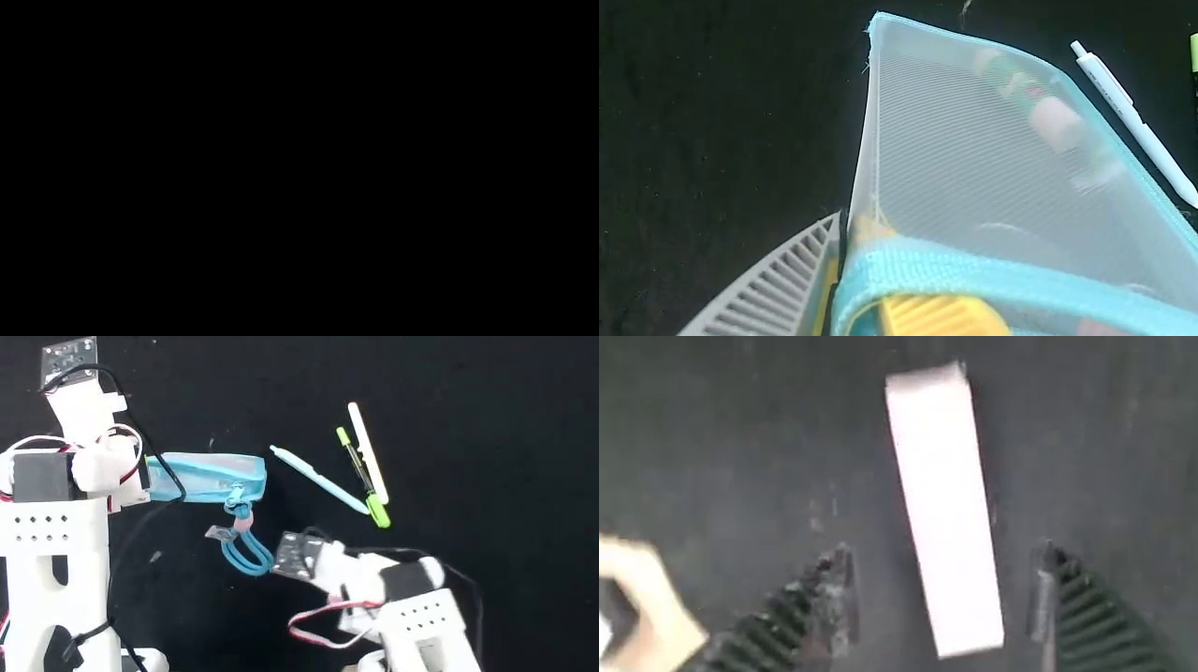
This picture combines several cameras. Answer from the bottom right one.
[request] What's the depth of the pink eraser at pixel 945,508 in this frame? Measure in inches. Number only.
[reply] 5.9
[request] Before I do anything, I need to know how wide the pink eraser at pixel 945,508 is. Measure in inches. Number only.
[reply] 0.7
